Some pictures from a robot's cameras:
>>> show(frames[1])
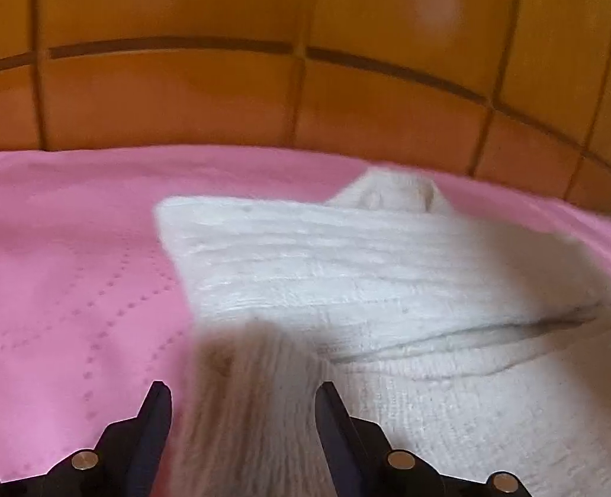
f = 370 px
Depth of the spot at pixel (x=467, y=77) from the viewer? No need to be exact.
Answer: 558 millimeters from the camera.
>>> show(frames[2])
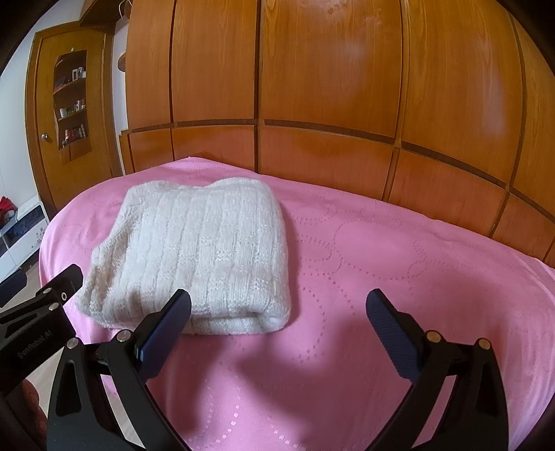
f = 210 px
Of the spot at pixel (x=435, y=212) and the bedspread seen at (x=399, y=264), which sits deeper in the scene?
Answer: The spot at pixel (x=435, y=212) sits farther back.
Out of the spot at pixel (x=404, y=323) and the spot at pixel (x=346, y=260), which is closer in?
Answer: The nearer one is the spot at pixel (x=404, y=323).
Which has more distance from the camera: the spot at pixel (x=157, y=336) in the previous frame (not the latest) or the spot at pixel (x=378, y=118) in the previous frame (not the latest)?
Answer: The spot at pixel (x=378, y=118) in the previous frame (not the latest) is deeper.
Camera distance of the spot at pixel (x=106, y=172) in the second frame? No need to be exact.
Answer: Approximately 1549 millimeters.
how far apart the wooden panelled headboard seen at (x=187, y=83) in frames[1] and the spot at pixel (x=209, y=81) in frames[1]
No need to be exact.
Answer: I get 31 millimeters.
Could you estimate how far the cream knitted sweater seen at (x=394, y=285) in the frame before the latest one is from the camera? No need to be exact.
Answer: Roughly 202 millimeters from the viewpoint.
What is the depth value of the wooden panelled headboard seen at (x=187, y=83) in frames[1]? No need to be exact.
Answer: I'd estimate 458 millimeters.
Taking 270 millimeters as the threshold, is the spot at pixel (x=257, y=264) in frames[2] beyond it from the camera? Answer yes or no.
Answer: no
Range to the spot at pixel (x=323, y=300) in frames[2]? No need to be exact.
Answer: Roughly 217 millimeters.
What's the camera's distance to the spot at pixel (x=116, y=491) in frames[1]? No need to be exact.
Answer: It's 57 millimeters away.
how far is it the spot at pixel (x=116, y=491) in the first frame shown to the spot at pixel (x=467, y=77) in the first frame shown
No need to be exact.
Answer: The distance is about 701 millimeters.
